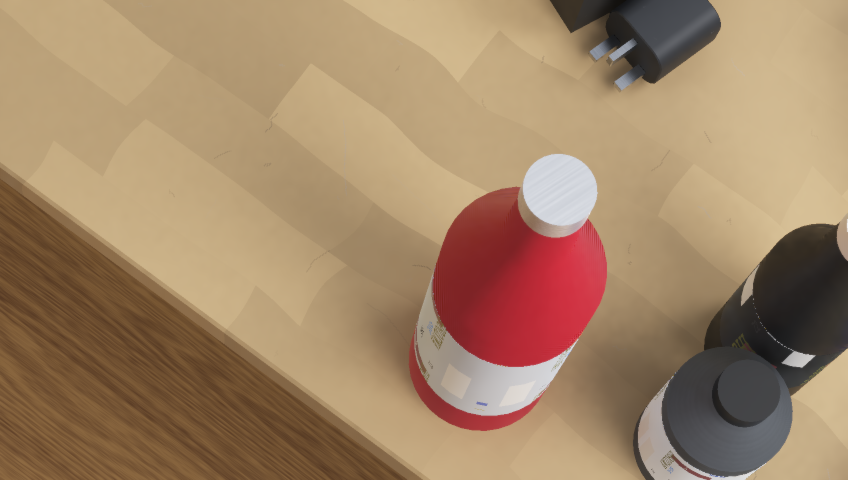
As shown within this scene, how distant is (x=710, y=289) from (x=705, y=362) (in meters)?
0.13

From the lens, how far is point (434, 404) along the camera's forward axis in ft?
3.69

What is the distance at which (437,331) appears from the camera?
1.02 meters

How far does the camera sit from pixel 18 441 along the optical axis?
1811mm

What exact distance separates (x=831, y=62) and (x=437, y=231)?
0.808 feet

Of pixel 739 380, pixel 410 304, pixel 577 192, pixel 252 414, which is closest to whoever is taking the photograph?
pixel 577 192

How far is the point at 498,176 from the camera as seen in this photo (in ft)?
3.87

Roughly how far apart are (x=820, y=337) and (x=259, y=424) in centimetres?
88.3

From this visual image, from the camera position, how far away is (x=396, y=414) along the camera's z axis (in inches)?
44.79

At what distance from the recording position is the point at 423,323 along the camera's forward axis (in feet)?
3.46

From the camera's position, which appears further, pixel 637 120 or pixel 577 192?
pixel 637 120

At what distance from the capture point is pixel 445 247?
0.97 m

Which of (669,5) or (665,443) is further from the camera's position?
(669,5)

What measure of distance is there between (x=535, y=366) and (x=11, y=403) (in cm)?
91.5

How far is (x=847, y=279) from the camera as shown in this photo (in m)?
0.97

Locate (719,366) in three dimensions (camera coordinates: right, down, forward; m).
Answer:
(0.143, 0.061, 1.042)

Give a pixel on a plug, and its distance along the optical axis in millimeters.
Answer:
[656,36], 1169 millimeters

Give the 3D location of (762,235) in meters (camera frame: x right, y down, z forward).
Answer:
(0.186, -0.002, 1.183)
